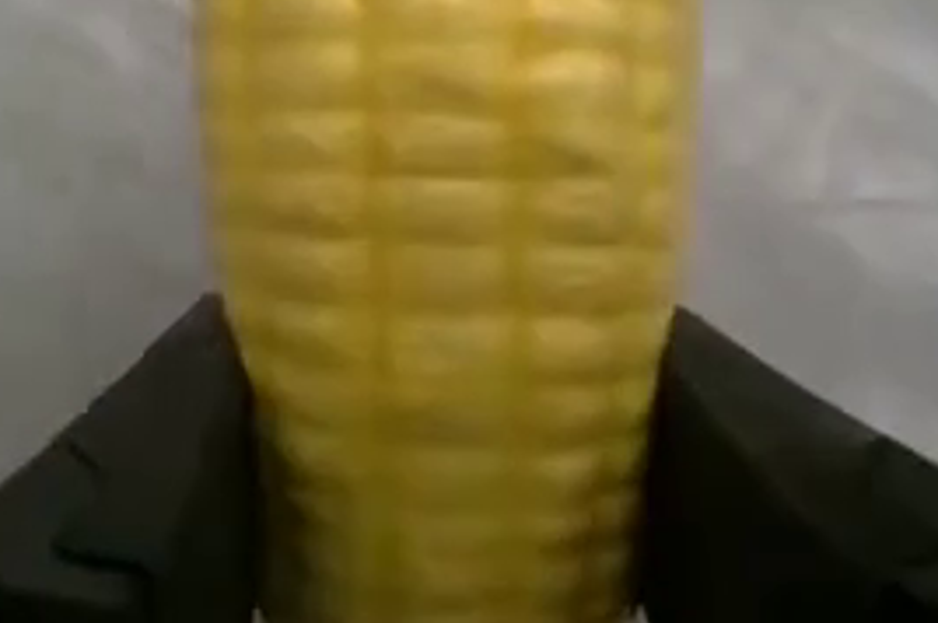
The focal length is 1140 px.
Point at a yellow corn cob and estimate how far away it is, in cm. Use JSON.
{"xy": [442, 43], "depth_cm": 7.7}
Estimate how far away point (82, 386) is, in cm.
14.9
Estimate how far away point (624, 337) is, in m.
0.082
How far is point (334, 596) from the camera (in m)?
0.086
